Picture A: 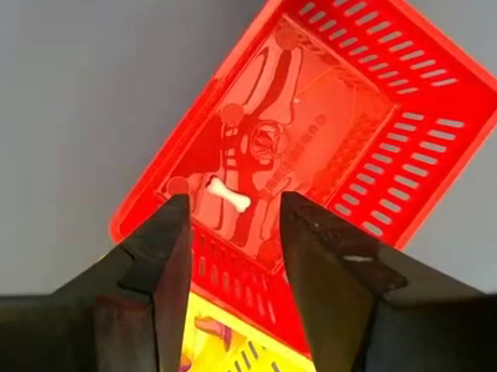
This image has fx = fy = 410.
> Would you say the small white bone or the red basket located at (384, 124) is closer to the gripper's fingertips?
the small white bone
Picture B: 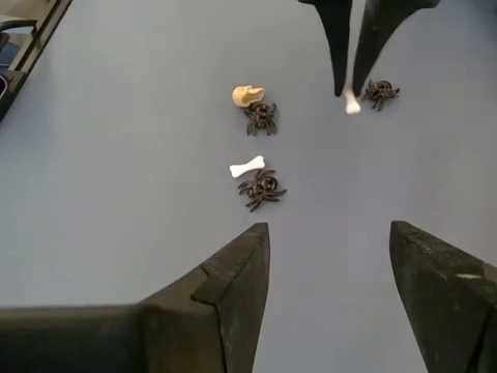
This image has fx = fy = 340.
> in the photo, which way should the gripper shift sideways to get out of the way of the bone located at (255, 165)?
right
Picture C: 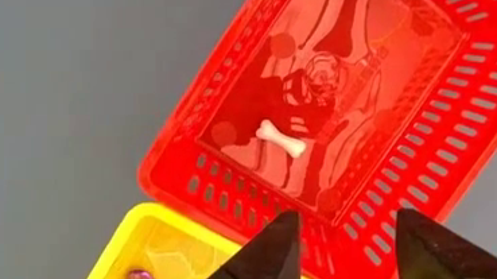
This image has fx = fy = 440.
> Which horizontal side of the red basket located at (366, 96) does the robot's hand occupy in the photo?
left
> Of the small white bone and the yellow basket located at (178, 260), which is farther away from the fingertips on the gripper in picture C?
the yellow basket
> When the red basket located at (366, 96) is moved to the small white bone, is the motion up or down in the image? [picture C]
down
